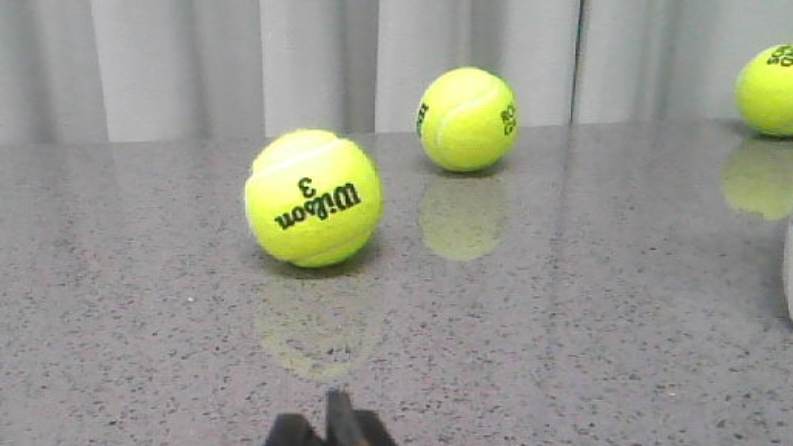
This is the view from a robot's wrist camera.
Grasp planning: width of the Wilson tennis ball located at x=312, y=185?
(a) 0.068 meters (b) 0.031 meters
(a) 0.068 meters
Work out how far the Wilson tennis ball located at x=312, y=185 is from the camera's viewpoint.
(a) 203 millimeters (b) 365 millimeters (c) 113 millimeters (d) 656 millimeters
(b) 365 millimeters
